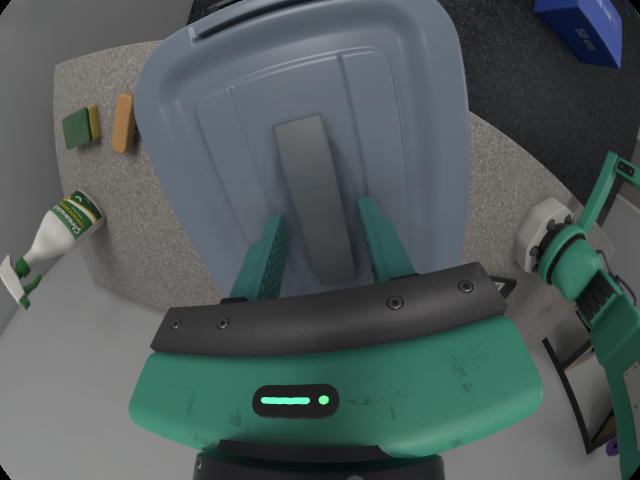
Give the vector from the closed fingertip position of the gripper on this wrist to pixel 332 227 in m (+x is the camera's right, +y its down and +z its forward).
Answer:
(0.007, 0.005, 0.000)

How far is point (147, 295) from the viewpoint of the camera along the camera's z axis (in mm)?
488

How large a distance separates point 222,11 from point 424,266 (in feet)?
0.758

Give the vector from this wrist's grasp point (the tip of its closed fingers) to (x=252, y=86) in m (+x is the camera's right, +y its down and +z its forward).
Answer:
(-0.040, -0.074, -0.041)

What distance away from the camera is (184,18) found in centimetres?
67.7

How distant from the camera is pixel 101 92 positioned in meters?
0.218

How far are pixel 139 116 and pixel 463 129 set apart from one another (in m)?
0.210

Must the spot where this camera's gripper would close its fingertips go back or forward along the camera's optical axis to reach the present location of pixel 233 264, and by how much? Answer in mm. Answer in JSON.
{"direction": "forward", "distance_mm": 28}

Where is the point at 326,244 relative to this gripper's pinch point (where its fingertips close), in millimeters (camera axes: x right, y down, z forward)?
(3, 17, 8)

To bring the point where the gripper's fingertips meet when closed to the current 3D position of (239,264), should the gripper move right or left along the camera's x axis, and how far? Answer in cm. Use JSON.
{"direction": "left", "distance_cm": 6.6}

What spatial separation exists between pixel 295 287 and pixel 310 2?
0.204 m

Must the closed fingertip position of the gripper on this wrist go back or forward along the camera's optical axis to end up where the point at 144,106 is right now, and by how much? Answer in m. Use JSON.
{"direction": "back", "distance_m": 0.046}

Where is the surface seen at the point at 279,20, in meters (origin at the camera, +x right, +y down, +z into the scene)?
(-0.022, -0.117, 0.086)

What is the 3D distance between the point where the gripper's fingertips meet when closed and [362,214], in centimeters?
3.4

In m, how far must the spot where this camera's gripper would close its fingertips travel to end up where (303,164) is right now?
0.038

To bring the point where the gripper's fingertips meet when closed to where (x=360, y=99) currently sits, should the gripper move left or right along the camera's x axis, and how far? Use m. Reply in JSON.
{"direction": "right", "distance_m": 0.021}

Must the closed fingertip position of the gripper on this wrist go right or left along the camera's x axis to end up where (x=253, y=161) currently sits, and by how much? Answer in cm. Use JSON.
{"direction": "left", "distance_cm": 4.2}

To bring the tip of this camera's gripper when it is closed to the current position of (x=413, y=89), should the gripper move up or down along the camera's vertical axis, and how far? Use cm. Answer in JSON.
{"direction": "up", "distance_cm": 7.4}

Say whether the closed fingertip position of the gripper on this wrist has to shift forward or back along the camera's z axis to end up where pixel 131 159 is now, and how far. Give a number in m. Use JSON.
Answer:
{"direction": "forward", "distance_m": 0.143}

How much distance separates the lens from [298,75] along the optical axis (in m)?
0.108
